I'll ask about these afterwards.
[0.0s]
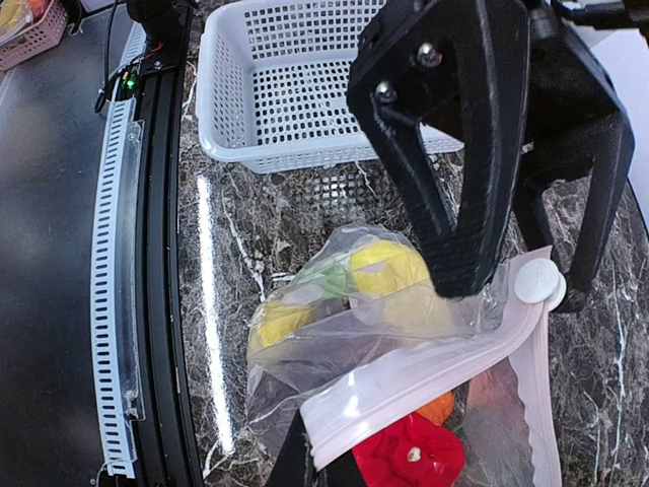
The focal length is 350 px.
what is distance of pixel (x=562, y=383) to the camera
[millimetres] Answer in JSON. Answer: {"estimate_mm": 333}
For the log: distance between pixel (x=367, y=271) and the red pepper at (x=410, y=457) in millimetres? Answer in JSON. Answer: {"estimate_mm": 135}
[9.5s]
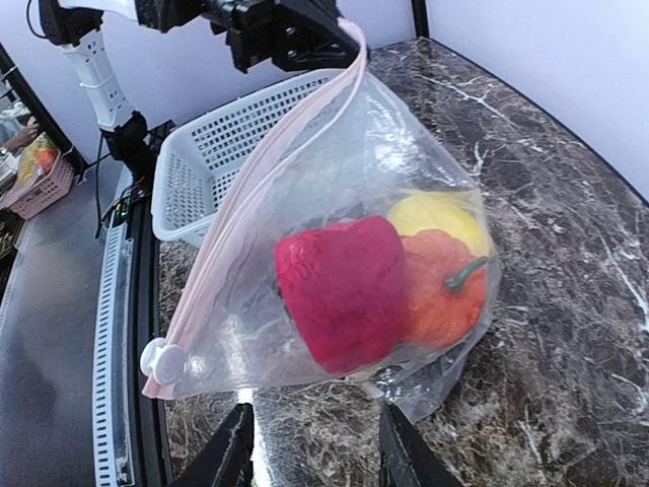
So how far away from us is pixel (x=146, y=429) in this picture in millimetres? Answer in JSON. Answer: {"estimate_mm": 345}
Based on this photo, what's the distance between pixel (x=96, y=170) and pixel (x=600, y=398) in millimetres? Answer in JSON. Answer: {"estimate_mm": 1079}
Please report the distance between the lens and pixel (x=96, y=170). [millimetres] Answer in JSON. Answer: {"estimate_mm": 785}
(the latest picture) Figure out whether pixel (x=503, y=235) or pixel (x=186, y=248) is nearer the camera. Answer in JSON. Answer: {"estimate": "pixel (x=503, y=235)"}
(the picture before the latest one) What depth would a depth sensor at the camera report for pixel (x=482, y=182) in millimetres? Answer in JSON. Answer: {"estimate_mm": 74}
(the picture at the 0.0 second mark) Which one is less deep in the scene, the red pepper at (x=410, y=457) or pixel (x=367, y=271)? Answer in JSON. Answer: {"estimate": "red pepper at (x=410, y=457)"}
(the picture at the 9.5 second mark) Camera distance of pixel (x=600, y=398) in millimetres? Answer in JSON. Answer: {"estimate_mm": 241}
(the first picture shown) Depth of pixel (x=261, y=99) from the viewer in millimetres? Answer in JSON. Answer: {"estimate_mm": 448}
